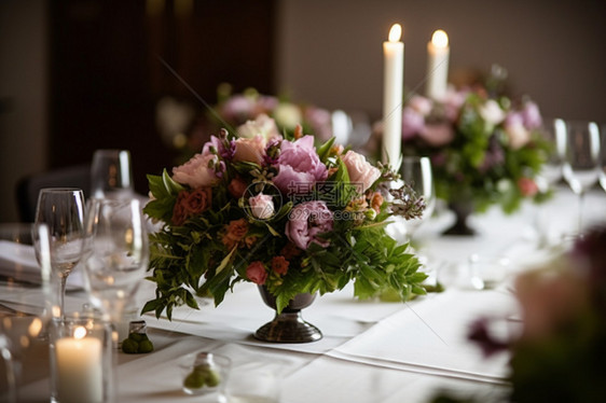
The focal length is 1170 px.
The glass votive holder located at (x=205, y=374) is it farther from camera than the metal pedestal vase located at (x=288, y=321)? no
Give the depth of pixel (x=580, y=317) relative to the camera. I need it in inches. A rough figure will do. About 45 inches.
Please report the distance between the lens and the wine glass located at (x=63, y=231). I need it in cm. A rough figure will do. Somewhere near 163 centimetres.
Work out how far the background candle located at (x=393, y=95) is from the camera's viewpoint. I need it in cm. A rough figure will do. It's 183 centimetres away.
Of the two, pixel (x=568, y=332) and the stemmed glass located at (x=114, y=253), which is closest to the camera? Pixel (x=568, y=332) is closer.
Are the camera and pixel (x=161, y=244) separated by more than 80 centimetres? yes
